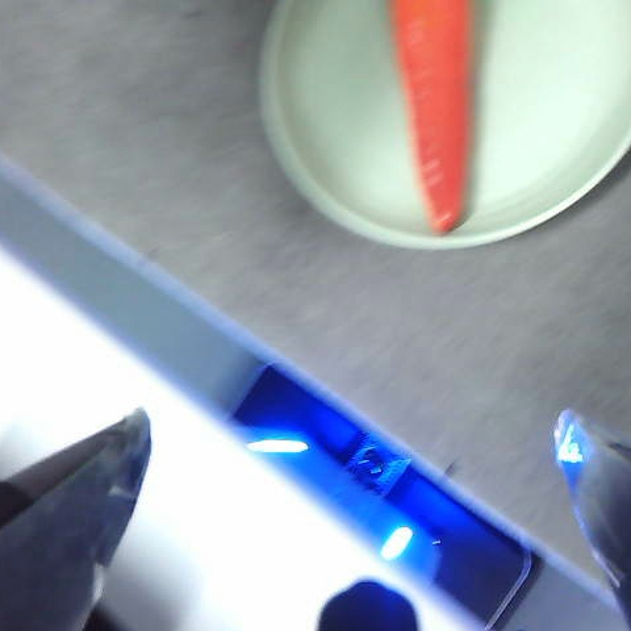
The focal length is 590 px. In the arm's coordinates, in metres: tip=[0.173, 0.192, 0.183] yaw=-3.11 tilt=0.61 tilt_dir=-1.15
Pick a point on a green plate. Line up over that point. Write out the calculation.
Green plate: at (568, 69)
Going straight down, the gripper lands at: (443, 430)
Error right in the image ≈ 0.067 m
Error up in the image ≈ 0.183 m
Image right, in the arm's axes = (cos(yaw), sin(yaw)) = (cos(-3.11), sin(-3.11)) = (-1.000, -0.032)
Image up, in the arm's axes = (-sin(yaw), cos(yaw)) = (0.032, -1.000)
Move = error right × image right + error up × image up = 0.067 × (-1.000, -0.032) + 0.183 × (0.032, -1.000) = (-0.061, -0.185) m
Goal = tip + move = (0.173, 0.192) + (-0.061, -0.185) = (0.112, 0.007) m
Length of the move = √((-0.061)² + (-0.185)²) = 0.195 m
Lined up before the move (within 0.02 m)? 0.195 ≥ 0.02, so no
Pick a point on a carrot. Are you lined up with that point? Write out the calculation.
Carrot: at (431, 26)
Going straight down, the gripper lands at: (443, 430)
Error right in the image ≈ 0.001 m
Error up in the image ≈ 0.195 m
Image right, in the arm's axes = (cos(yaw), sin(yaw)) = (cos(-3.11), sin(-3.11)) = (-1.000, -0.032)
Image up, in the arm's axes = (-sin(yaw), cos(yaw)) = (0.032, -1.000)
Move = error right × image right + error up × image up = 0.001 × (-1.000, -0.032) + 0.195 × (0.032, -1.000) = (0.005, -0.195) m
Goal = tip + move = (0.173, 0.192) + (0.005, -0.195) = (0.178, -0.003) m
Length of the move = √(0.005² + (-0.195)²) = 0.195 m
Lined up (within 0.02 m)? 0.195 ≥ 0.02, so no
